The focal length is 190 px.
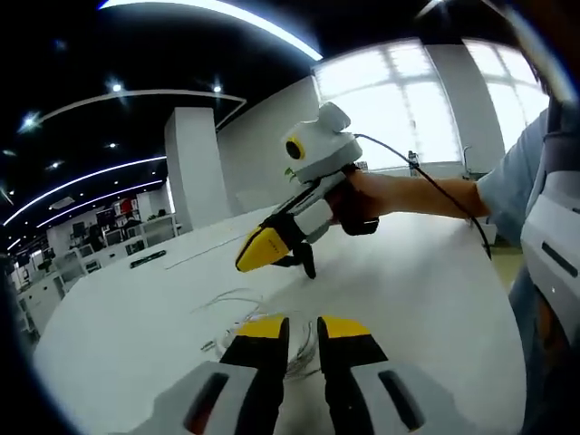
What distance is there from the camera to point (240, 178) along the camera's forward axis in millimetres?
3253

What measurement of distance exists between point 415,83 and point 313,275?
8.078 feet

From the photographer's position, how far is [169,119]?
2.13 m

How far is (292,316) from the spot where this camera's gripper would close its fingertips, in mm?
50

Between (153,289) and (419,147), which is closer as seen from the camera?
(153,289)

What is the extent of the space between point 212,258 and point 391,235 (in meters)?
0.36

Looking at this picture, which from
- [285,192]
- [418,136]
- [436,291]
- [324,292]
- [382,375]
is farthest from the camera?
[285,192]

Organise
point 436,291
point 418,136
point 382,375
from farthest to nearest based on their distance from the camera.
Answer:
point 418,136, point 436,291, point 382,375

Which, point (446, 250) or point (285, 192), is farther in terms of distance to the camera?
point (285, 192)

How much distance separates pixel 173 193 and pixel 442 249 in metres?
3.06

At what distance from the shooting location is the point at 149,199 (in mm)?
3915

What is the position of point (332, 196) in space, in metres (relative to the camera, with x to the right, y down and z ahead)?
(0.031, -0.030, 0.176)

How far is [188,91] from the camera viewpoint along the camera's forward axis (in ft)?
6.02

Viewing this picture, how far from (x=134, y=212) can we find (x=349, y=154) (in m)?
5.46

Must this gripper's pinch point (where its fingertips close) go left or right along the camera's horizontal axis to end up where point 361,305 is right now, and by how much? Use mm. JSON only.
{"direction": "right", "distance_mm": 60}

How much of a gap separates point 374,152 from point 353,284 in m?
2.20

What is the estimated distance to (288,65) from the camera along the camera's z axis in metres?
1.97

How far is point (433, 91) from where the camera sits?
1317mm

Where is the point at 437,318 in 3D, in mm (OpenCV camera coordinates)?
(111, 72, 110)

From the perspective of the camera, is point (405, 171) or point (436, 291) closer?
point (436, 291)

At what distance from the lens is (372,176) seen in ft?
0.67

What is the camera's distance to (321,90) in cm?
208.6

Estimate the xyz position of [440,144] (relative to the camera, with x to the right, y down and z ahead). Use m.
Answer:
(1.545, -0.907, 1.507)

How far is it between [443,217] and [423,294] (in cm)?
31.9

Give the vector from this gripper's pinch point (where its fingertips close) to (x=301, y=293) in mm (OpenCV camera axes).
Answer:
(5, 21, 77)

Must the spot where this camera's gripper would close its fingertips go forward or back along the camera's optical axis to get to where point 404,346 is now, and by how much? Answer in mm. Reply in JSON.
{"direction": "back", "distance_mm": 26}

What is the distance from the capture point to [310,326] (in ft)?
0.48
